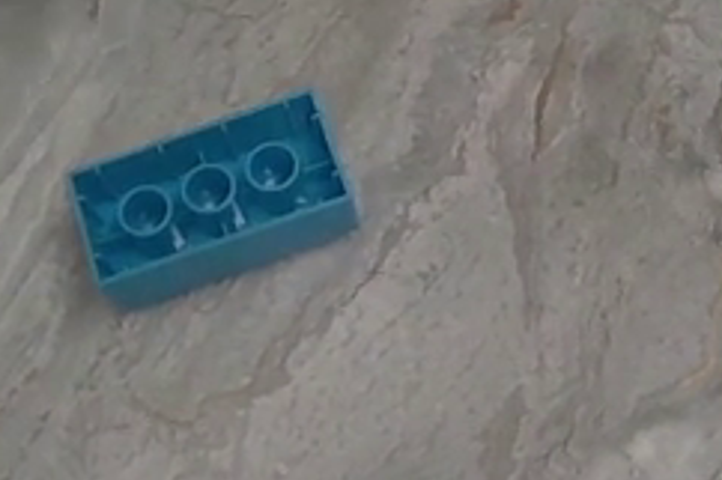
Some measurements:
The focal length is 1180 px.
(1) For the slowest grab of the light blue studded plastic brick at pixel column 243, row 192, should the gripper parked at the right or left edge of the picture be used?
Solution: Right
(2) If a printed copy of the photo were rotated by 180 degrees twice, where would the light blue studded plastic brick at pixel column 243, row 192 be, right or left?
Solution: Left
